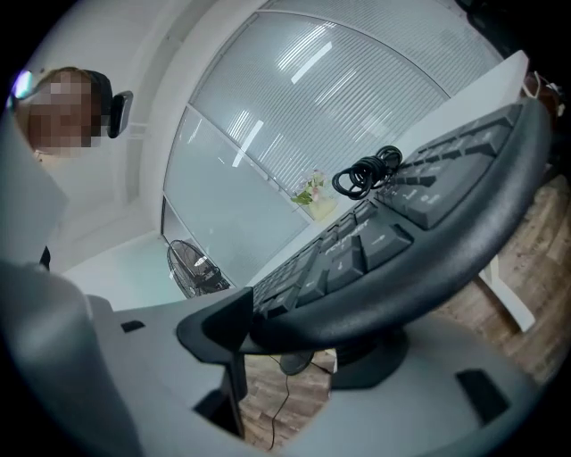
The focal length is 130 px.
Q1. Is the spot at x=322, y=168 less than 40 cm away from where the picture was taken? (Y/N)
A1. N.

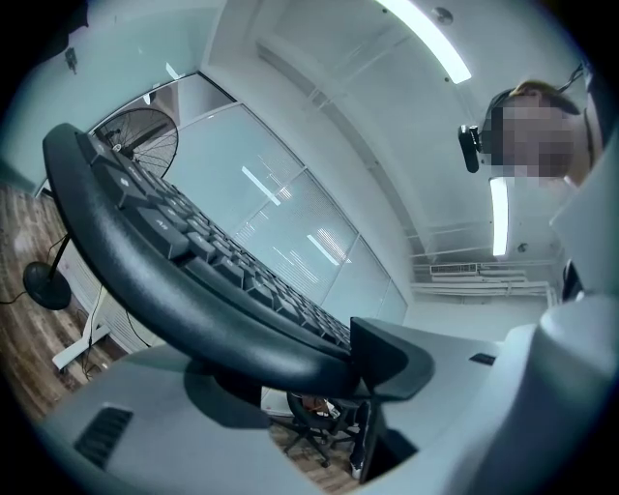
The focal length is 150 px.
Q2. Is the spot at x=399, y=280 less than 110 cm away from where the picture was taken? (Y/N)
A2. N.

